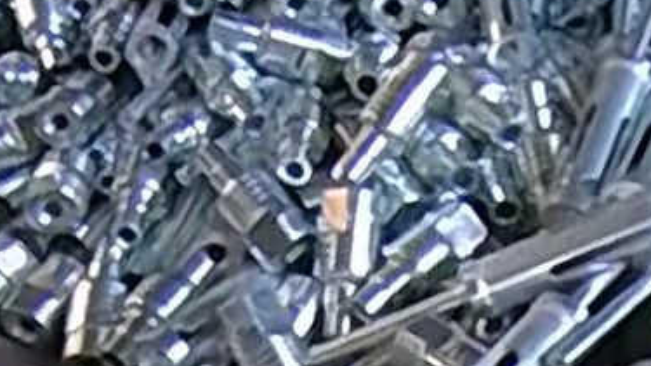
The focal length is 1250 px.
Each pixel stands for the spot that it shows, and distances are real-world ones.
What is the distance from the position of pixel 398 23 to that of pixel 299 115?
60 millimetres

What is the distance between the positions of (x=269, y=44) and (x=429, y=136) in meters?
0.074

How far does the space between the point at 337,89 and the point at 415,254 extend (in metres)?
0.091

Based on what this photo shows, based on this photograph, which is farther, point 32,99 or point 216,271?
point 32,99

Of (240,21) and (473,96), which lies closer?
(473,96)

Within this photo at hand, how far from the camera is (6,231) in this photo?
474 millimetres

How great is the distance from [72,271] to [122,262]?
0.019 metres

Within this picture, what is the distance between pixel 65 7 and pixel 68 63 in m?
0.028

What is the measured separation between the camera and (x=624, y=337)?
0.372 m

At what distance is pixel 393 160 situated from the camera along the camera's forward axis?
0.440m

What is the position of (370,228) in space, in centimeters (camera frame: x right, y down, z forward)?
(1.5, 1.5, 42.8)

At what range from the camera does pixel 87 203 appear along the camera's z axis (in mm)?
472

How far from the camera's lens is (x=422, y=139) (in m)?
0.440

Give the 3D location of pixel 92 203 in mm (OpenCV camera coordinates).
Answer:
(-89, 8, 475)

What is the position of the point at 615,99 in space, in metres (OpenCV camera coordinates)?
(0.099, -0.029, 0.433)

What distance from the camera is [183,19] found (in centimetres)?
48.5

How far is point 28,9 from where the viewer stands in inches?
20.07

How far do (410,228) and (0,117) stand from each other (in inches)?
7.02

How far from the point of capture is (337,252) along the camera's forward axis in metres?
0.426

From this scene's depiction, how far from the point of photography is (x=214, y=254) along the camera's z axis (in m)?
0.451
